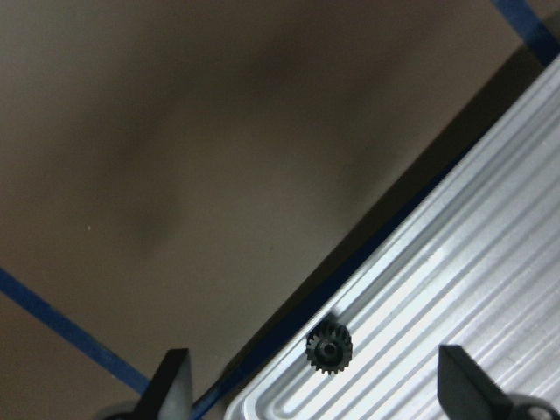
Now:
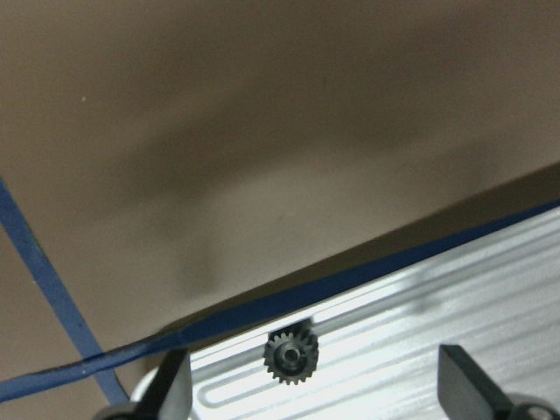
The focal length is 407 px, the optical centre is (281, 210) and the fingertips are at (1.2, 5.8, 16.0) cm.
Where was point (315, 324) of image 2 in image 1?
[339, 316]
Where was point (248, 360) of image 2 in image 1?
[301, 368]
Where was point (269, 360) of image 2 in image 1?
[313, 361]
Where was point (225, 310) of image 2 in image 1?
[265, 336]
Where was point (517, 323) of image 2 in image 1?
[499, 245]
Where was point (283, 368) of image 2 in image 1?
[327, 362]
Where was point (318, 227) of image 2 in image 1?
[304, 242]
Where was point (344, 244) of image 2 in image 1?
[330, 245]
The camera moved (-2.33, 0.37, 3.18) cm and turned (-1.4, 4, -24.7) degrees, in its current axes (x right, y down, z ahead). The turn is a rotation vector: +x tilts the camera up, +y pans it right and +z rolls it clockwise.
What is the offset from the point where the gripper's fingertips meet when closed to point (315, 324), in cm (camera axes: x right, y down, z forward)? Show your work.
Match in image 1: (339, 316)
Lens distortion: small
Corrected for the turn = (339, 316) rotated by (1.4, -4, 24.7) degrees = (264, 314)
Parallax in x = 264 - 315 = -51 px
Pixels from centre = 264 - 281 = -17 px
Depth = (focal length * move right - pixels from centre * move ahead) / parallax = (407 * (-2.33) - (-17) * 3.18) / (-51) = (-948.31 - (-54.06)) / (-51) = -894.25 / (-51) = 17.5 cm
Right of the camera = (x - centre x) * depth / focal length = (315 - 281) * 17.5 / 407 = 1.5 cm
Down from the camera = (y - centre y) * depth / focal length = (324 - 210) * 17.5 / 407 = 4.9 cm
From the fingertips = (right, down, depth) - fingertips = (1.5, 4.9, 17.5) - (1.2, 5.8, 16.0) = (0.3, -0.9, 1.5) cm
Between the fingers? no
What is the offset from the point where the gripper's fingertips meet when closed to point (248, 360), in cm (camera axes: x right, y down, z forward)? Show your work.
Match in image 1: (301, 368)
Lens distortion: small
Corrected for the turn = (301, 368) rotated by (1.4, -4, 24.7) degrees = (208, 346)
Parallax in x = 208 - 248 = -40 px
Pixels from centre = 208 - 281 = -73 px
Depth = (focal length * move right - pixels from centre * move ahead) / parallax = (407 * (-2.33) - (-73) * 3.18) / (-40) = (-948.31 - (-232.14)) / (-40) = -716.17 / (-40) = 17.9 cm
Right of the camera = (x - centre x) * depth / focal length = (248 - 281) * 17.9 / 407 = -1.5 cm
Down from the camera = (y - centre y) * depth / focal length = (360 - 210) * 17.9 / 407 = 6.6 cm
From the fingertips = (right, down, depth) - fingertips = (-1.5, 6.6, 17.9) - (1.2, 5.8, 16.0) = (-2.7, 0.8, 1.9) cm
Between the fingers? no
